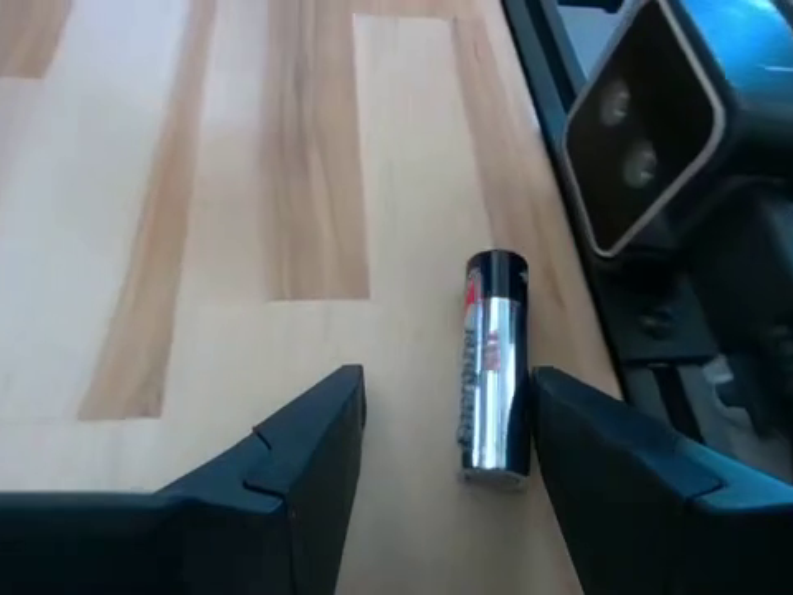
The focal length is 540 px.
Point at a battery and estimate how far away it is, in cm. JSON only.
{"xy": [491, 428], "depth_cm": 10.0}
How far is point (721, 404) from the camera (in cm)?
11.3
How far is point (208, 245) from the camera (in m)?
0.13
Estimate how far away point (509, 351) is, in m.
0.11
